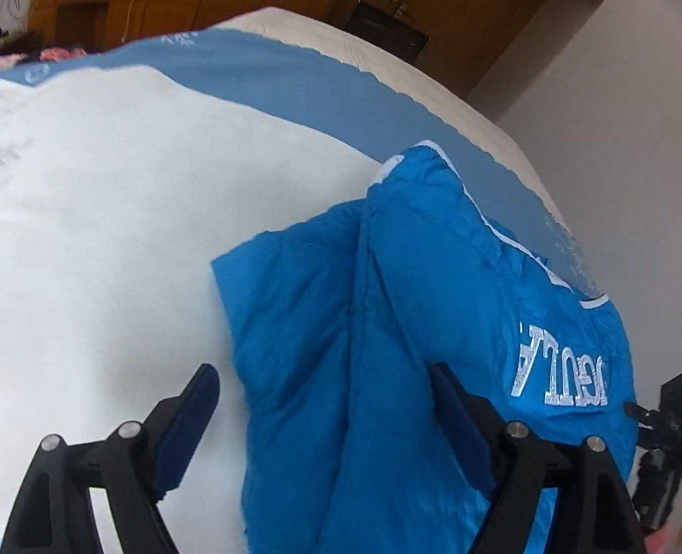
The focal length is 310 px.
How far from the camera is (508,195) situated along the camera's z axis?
0.457 metres

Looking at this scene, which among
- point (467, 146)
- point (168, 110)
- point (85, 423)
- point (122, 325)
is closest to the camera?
point (85, 423)

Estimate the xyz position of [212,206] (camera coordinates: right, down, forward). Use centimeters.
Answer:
(-6.9, -3.9, 15.4)

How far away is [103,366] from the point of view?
90 millimetres

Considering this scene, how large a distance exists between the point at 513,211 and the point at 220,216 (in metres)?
0.433

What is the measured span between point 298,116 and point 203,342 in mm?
219

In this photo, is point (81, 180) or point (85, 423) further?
point (81, 180)

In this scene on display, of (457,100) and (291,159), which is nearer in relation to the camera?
(291,159)

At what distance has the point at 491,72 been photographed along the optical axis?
1.935 meters

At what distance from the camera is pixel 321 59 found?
39.9 centimetres

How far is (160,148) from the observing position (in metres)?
0.156

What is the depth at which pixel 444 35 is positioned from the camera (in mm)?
1761

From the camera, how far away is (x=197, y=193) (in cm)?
15.4

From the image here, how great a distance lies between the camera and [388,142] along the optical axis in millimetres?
310

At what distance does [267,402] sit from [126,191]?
0.428 ft

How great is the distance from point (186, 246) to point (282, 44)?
0.422 meters

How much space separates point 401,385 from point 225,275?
0.290 feet

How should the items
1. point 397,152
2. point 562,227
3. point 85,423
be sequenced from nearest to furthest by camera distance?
point 85,423
point 397,152
point 562,227

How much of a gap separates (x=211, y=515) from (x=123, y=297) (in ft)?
0.313

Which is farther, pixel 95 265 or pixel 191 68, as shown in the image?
pixel 191 68

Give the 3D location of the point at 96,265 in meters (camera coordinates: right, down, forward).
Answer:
(-0.110, -0.006, 0.107)

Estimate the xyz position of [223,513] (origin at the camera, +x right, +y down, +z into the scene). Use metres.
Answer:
(-0.042, 0.088, 0.083)

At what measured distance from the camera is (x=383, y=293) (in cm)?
14.2
